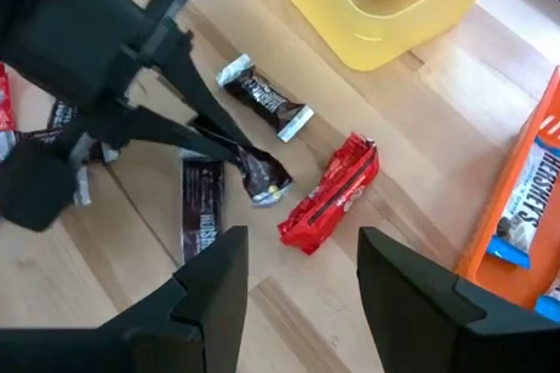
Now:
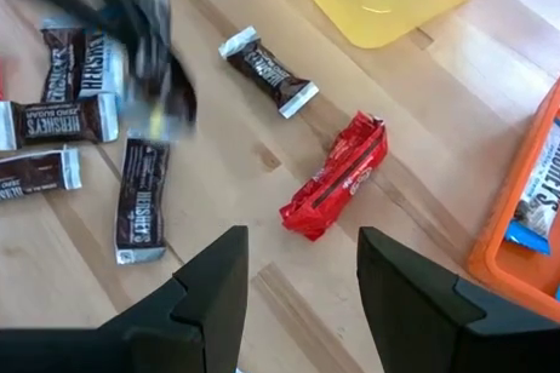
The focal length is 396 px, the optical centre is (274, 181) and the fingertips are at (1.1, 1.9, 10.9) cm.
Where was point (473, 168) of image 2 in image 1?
[459, 187]
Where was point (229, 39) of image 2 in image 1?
[225, 67]
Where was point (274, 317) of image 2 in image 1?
[271, 327]
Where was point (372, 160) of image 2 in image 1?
[365, 179]
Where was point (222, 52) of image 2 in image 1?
[219, 81]
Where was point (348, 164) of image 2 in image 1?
[342, 182]
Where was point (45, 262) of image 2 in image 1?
[56, 274]
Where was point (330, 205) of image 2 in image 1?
[325, 221]
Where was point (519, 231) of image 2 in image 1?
[502, 247]
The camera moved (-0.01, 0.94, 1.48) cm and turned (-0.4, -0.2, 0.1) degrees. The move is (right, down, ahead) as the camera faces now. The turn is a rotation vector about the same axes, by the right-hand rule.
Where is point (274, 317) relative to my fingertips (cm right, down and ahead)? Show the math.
Match in image 1: (271, 327)
Lens distortion: small
With the camera's turn undone = (271, 327) rotated by (0.4, 0.2, -0.1) degrees = (273, 324)
Disparity in y = 324 - 317 = 7 px, too small to triangulate
Estimated depth ~ 22.2 cm
Right of the camera = (x - centre x) * depth / focal length = (274 - 274) * 22.2 / 396 = 0.0 cm
Down from the camera = (y - centre y) * depth / focal length = (317 - 181) * 22.2 / 396 = 7.6 cm
From the fingertips = (right, down, depth) - fingertips = (0.0, 7.6, 22.2) - (1.1, 1.9, 10.9) = (-1.1, 5.7, 11.3) cm
If I closed now, would that point be between the fingertips? no
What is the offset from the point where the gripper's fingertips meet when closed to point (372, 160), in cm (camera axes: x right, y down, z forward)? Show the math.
Match in image 1: (365, 179)
Lens distortion: small
With the camera's turn undone = (365, 179) rotated by (0.4, 0.2, -0.1) degrees = (366, 176)
Disparity in y = 176 - 160 = 16 px
Pixels from centre = 176 - 181 = -5 px
Depth = (focal length * move down - pixels from centre * move ahead) / disparity = (396 * 0.94 - (-5) * 1.48) / 16 = (372.24 - (-7.4)) / 16 = 379.64 / 16 = 23.7 cm
Right of the camera = (x - centre x) * depth / focal length = (372 - 274) * 23.7 / 396 = 5.9 cm
Down from the camera = (y - centre y) * depth / focal length = (160 - 181) * 23.7 / 396 = -1.3 cm
From the fingertips = (right, down, depth) - fingertips = (5.9, -1.3, 23.7) - (1.1, 1.9, 10.9) = (4.8, -3.2, 12.8) cm
If I closed now, would that point be between the fingertips? no
